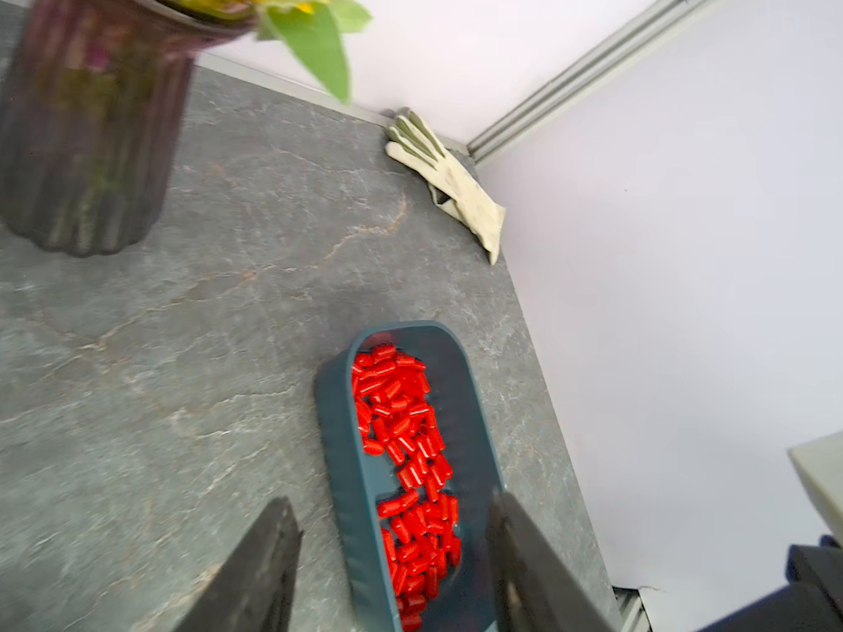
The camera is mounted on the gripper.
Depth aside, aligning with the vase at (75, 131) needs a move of 16 cm to the left and 6 cm up.
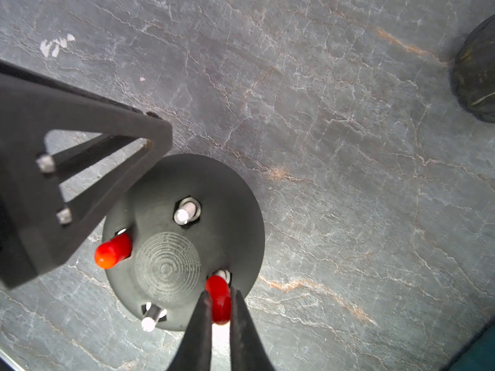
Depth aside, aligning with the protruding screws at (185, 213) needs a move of 2 cm to the left and 2 cm up.
